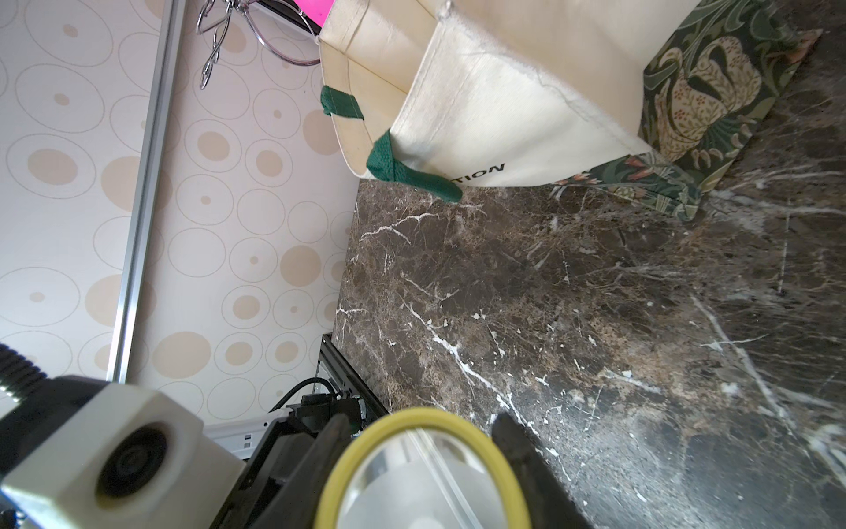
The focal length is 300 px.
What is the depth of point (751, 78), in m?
0.202
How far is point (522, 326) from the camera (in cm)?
33.9
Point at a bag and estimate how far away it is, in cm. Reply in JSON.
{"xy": [477, 92], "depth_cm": 15.4}
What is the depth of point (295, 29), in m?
0.711
